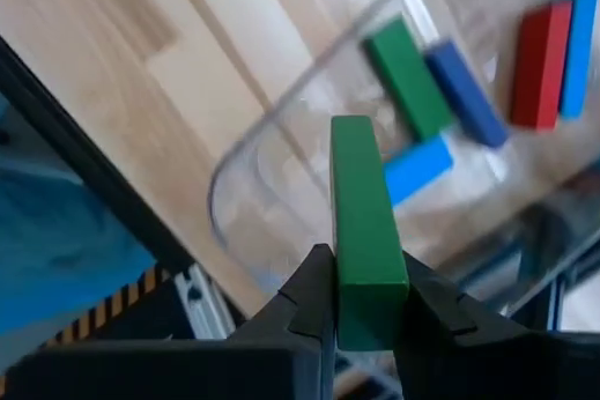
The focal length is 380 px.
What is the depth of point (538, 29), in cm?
22.8
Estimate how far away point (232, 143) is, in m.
0.237
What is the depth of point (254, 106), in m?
0.233
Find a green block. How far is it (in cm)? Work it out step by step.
Location: (371, 268)
Opposite edges: (335, 234), (397, 232)
Apparent size = √((397 - 335)² + (234 - 232)²) = 62 px
True size ≈ 1.4 cm
Depth = focal length × true size / apparent size = 380 × 1.4 / 62 = 8.6 cm
